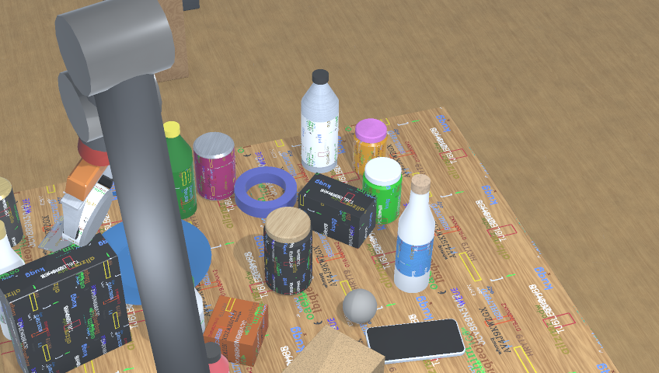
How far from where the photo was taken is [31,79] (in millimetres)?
3511

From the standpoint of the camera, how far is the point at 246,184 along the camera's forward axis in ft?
6.578

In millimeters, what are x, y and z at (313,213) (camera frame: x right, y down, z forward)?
(-28, 47, 1913)

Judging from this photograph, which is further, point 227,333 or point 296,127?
point 296,127

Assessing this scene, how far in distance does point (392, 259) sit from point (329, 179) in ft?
0.593

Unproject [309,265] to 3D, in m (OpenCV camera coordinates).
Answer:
(-0.033, 0.132, 1.805)

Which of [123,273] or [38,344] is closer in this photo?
[38,344]

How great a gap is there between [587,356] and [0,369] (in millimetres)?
1529

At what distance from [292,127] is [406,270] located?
159.9cm

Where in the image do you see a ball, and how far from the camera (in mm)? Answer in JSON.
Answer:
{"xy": [360, 305], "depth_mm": 1748}

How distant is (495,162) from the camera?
324.6 centimetres

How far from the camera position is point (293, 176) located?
6.731 ft

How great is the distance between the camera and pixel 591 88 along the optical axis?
3.521 m

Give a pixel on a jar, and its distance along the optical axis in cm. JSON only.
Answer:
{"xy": [287, 250], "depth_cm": 174.9}

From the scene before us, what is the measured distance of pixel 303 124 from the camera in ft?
6.566

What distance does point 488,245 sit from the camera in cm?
192.4

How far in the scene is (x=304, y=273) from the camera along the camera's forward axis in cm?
180.1

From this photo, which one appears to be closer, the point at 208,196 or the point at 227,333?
the point at 227,333

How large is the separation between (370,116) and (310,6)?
2.129ft
